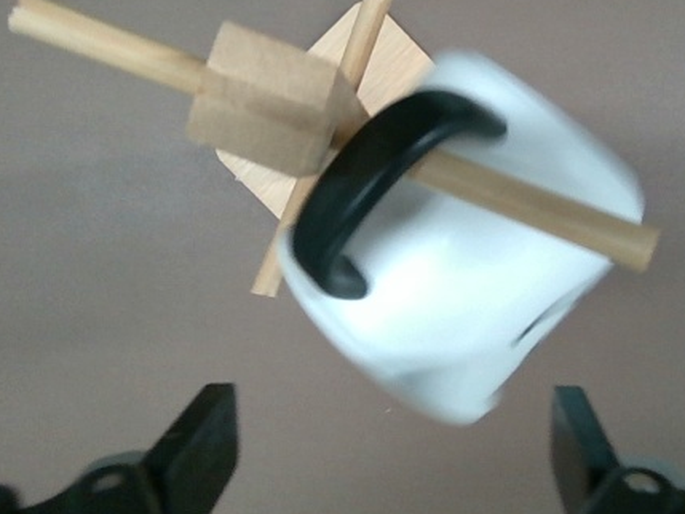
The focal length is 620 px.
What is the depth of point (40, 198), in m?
0.46
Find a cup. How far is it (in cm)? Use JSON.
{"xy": [468, 284], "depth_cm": 17.0}
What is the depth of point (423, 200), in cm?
15.9
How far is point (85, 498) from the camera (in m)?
0.11
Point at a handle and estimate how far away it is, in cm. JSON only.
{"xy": [372, 179], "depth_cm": 12.8}
